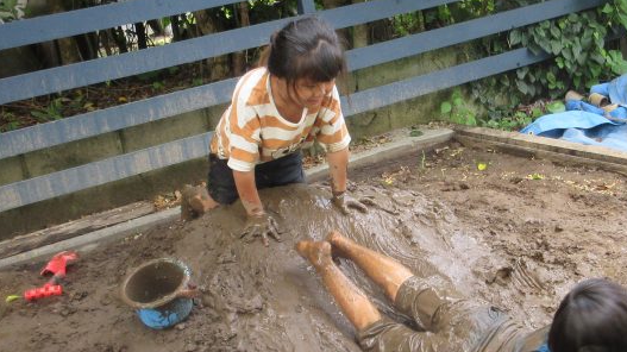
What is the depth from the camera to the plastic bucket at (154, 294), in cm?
363.5
